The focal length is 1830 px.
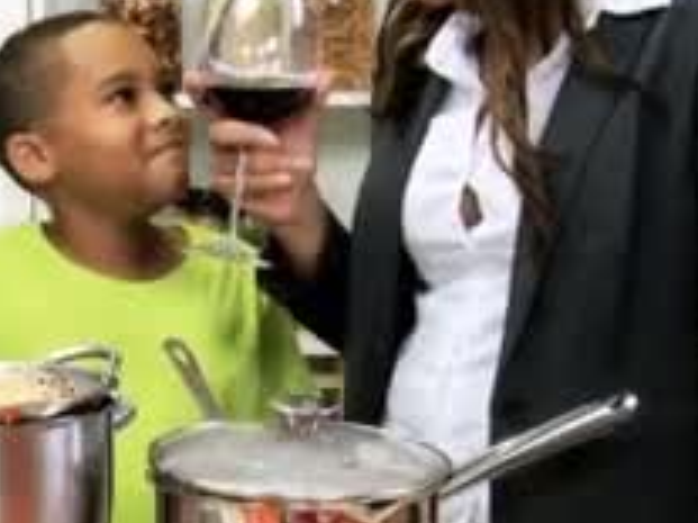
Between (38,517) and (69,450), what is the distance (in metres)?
0.05

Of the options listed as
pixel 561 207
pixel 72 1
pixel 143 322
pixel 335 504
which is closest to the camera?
pixel 335 504

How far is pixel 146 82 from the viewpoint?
6.76ft

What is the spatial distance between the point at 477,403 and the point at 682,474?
0.18m

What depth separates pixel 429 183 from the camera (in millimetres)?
1660

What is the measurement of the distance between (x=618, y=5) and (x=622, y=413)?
0.46m

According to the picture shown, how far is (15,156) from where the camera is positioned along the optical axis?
2.05m

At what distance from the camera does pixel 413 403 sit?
1655mm

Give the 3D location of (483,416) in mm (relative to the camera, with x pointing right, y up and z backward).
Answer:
(116, -135, -1607)

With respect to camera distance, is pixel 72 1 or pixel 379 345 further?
pixel 72 1

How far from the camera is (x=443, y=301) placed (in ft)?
5.40

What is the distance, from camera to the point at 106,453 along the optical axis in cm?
121

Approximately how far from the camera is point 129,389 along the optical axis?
1950mm

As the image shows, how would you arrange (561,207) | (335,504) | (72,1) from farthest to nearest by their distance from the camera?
(72,1), (561,207), (335,504)

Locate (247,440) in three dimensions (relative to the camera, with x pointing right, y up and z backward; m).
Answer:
(-0.07, -0.12, -1.24)

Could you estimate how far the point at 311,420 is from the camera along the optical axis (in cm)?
125

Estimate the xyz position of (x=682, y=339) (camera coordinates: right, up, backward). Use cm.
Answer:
(28, -7, -159)

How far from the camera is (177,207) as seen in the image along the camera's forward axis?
82.9 inches

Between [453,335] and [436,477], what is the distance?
1.47 feet

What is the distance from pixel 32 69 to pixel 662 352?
82 cm

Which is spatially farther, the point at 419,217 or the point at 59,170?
the point at 59,170

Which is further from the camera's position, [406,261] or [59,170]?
[59,170]

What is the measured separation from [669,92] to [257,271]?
503 mm
